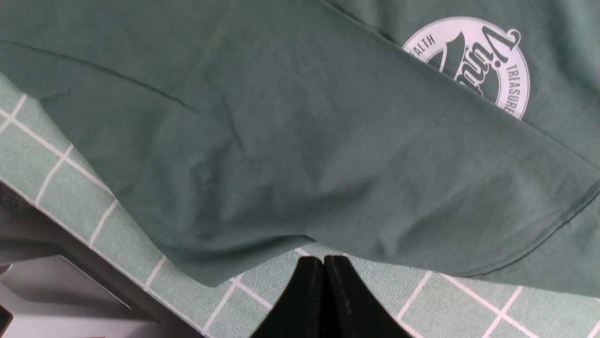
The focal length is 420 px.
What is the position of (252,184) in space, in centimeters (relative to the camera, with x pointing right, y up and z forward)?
(-3.7, -0.5, 27.7)

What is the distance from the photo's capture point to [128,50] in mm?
287

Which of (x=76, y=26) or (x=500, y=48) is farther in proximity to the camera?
(x=76, y=26)

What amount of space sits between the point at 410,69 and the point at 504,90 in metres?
0.057

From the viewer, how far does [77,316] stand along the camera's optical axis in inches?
15.14

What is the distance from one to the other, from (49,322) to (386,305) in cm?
27.7

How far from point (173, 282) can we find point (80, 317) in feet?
0.544

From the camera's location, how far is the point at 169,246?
282mm

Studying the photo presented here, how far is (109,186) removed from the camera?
0.290m

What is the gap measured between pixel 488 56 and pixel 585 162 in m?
0.084

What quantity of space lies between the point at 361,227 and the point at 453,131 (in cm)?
8.2

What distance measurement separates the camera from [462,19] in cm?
26.1

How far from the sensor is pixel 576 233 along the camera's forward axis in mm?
254

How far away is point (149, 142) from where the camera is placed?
285mm

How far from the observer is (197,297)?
28.3cm

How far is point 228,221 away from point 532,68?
0.210 meters

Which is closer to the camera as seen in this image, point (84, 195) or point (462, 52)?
point (462, 52)

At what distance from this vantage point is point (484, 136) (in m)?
0.259

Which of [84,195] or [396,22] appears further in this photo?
[84,195]

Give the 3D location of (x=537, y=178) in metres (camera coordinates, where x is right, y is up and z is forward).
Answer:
(0.137, -0.001, 0.256)

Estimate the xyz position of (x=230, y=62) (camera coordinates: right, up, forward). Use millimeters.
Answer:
(-51, 75, 278)
